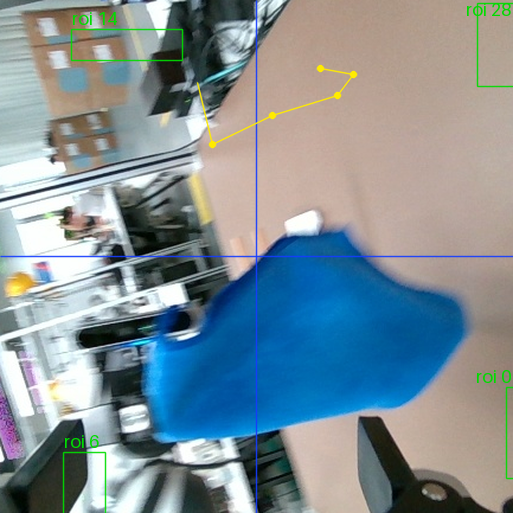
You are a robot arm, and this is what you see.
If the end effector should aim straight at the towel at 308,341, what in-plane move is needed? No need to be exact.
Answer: Right by 4 centimeters; up by 1 centimeter.
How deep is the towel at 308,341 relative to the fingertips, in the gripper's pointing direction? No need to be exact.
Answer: ~8 centimeters.
